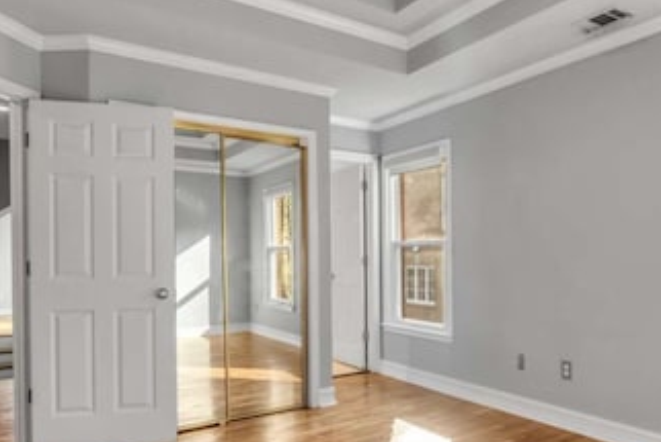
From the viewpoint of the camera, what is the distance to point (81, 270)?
3719mm

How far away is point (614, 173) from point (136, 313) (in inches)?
124

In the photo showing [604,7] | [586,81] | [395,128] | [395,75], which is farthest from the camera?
[395,128]

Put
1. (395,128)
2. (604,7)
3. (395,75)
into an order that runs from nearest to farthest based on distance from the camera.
(604,7), (395,75), (395,128)

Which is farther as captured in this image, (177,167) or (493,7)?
(177,167)

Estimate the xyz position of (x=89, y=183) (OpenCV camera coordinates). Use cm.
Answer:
(-141, -21, 376)

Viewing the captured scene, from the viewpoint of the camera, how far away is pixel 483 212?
4.34 meters

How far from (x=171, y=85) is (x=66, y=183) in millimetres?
922

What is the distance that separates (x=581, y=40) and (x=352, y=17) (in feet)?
4.94

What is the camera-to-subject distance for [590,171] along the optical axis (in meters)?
3.41

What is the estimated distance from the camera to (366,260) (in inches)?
222

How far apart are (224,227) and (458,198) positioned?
6.18 ft

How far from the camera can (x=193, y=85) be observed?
13.6 feet

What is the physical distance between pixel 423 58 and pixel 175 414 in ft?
9.53

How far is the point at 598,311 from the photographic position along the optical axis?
10.9ft

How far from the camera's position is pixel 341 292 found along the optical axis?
233 inches

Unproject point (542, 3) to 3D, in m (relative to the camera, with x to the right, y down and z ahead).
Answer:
(1.20, -1.21, 2.97)

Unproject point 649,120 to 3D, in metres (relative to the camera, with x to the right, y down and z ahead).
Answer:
(1.91, -0.61, 3.04)

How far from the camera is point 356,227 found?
574 centimetres

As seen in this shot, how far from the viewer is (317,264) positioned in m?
4.52

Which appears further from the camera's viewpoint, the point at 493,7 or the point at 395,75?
the point at 395,75

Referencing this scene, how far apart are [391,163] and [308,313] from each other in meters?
1.81

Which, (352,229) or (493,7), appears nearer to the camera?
(493,7)
